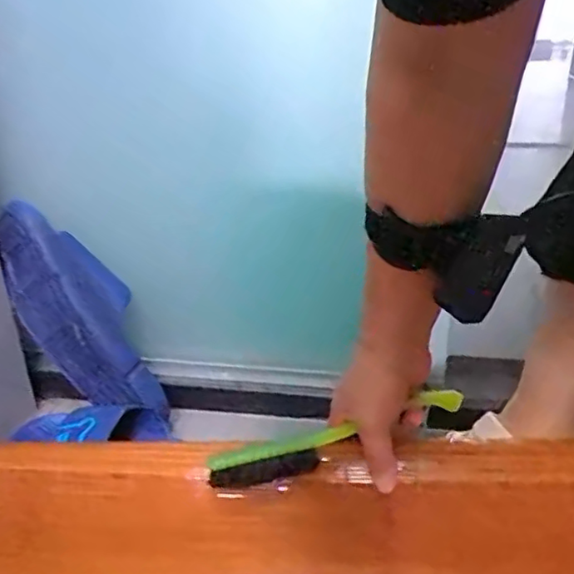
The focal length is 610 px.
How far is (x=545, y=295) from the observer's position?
49.6cm

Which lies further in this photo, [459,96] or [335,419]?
[335,419]

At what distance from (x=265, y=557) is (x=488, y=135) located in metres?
0.35

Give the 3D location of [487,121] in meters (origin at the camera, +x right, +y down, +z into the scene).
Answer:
(0.122, -0.101, 0.368)

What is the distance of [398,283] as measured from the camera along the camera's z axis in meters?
0.43

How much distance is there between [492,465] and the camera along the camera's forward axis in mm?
480

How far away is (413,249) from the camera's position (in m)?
0.39

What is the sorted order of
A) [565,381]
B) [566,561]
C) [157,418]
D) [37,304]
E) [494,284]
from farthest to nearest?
1. [157,418]
2. [37,304]
3. [565,381]
4. [566,561]
5. [494,284]

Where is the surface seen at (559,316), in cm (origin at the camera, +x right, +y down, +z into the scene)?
(22.1, 2.4, 49.2)

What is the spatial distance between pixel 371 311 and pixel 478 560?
0.21 meters

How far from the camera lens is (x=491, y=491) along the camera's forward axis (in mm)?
475

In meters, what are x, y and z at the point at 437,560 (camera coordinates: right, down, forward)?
(0.114, 0.207, 0.460)

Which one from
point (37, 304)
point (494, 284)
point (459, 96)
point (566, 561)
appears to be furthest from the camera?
point (37, 304)

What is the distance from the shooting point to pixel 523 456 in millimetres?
482

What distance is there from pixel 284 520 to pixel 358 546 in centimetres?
6.1

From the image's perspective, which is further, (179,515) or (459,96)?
(179,515)

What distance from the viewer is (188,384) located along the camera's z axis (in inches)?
27.41

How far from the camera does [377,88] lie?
36.3 centimetres

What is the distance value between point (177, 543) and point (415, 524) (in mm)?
187

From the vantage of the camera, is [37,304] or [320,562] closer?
[320,562]

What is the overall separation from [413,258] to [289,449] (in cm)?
17.7

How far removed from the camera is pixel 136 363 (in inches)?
26.28

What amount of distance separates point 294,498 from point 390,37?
34.8 cm
